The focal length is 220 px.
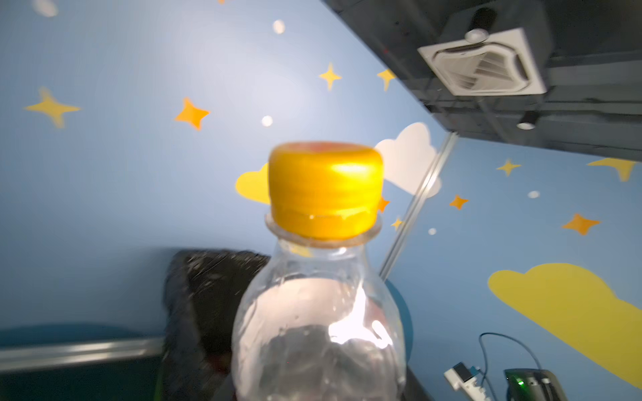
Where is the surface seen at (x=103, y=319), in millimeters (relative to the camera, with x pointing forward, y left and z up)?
(516, 492, -215)

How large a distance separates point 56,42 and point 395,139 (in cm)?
75.7

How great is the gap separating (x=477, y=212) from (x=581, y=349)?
40.7 cm

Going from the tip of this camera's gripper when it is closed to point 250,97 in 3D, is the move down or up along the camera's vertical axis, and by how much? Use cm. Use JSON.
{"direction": "up", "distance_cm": 29.3}

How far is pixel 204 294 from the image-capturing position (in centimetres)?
47.7

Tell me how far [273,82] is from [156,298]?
0.555 metres

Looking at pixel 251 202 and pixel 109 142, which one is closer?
pixel 109 142

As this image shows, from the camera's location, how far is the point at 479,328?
0.718m

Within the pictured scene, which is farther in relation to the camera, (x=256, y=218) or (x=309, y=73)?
(x=256, y=218)

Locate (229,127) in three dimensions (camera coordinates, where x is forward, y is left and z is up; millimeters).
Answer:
(482, 188, 183)

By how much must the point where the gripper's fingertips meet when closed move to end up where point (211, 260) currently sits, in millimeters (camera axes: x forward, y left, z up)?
(367, 215, -29)

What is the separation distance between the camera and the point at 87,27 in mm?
337

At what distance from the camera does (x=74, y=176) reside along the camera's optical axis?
0.395 meters

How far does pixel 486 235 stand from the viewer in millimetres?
755

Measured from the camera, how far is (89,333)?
1.690ft

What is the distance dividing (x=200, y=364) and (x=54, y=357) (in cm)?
46.5

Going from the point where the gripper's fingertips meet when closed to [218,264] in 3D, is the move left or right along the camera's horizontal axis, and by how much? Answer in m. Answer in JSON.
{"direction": "left", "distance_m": 0.207}

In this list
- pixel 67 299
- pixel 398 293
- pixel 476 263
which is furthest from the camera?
pixel 398 293

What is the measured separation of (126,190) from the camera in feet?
1.444

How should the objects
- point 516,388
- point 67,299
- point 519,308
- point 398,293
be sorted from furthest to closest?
point 398,293 → point 519,308 → point 67,299 → point 516,388

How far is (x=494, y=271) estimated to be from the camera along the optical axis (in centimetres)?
72.1

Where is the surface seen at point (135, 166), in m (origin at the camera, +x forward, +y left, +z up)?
(0.431, 0.347, 0.094)

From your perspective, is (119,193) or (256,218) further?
(256,218)

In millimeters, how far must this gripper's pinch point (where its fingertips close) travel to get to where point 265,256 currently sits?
478

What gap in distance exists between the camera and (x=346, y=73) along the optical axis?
56.4 centimetres

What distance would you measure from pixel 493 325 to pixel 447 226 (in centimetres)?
32.4

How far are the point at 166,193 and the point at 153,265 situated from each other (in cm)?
16.9
